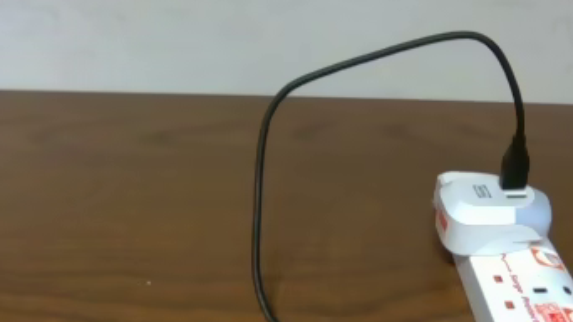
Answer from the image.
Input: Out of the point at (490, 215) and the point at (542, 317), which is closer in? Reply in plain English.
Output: Closer: the point at (542, 317)
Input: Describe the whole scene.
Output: A black cable runs in a loop over a brown wooden surface, with its connector plugged into a white device on the right. The device has red markings on it. Behind the wooden surface is a plain, pale wall.
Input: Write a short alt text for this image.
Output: Black cable plugged into a white device on brown wood
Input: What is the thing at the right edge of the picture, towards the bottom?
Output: It is a white plastic device with a rounded end and red printing on its flat part, possibly a power strip.
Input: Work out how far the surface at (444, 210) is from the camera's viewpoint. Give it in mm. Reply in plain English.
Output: 336 millimeters.
